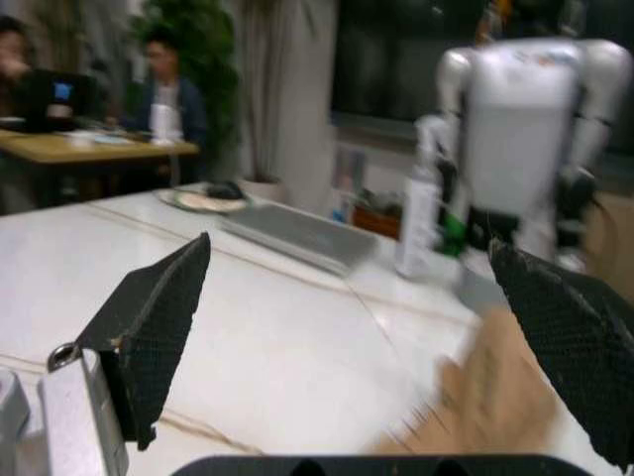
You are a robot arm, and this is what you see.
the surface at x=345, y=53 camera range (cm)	230
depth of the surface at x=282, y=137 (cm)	281
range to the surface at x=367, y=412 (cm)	32
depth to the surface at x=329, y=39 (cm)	246
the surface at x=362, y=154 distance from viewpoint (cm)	245
